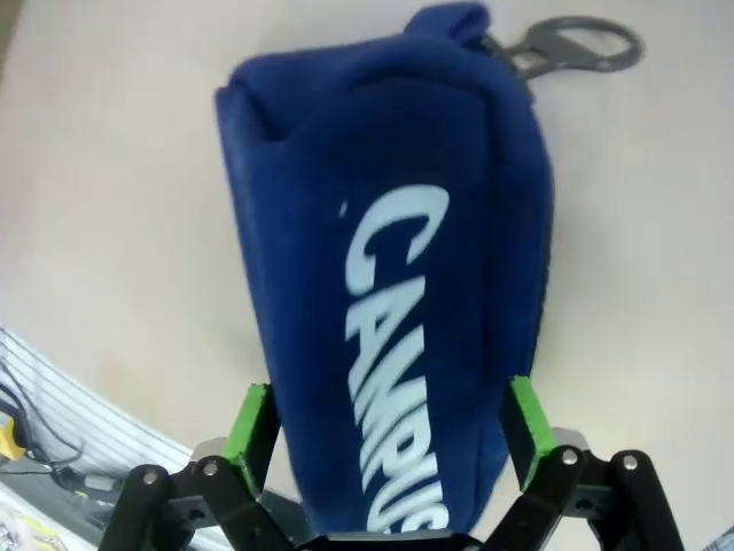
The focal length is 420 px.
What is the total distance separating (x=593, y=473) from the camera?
0.087 m

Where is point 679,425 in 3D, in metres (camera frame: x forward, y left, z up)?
(0.190, -0.191, -0.087)

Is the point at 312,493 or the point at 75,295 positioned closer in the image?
the point at 312,493

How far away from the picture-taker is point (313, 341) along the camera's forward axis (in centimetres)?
9.2

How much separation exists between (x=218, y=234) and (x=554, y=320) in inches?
5.77

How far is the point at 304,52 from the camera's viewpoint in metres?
0.094

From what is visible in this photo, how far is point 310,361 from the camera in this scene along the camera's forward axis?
0.094m

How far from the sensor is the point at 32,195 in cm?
15.8

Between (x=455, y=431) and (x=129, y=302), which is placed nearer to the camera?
(x=455, y=431)

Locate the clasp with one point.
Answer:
(568,47)

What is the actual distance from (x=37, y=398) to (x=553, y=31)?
2.185 feet

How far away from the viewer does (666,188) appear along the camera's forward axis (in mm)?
136

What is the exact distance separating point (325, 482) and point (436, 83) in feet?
0.364

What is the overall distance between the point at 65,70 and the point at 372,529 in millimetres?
232

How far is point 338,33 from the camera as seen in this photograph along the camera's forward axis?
4.93 inches

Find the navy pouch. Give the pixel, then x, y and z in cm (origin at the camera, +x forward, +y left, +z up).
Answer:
(390, 286), at (10.1, -0.6, -0.1)

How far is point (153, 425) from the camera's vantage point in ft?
0.708

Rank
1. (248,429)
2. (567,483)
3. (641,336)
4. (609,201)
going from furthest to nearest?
(641,336) > (609,201) > (248,429) > (567,483)

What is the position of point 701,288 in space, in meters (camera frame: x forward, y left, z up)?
(0.153, -0.161, -0.003)
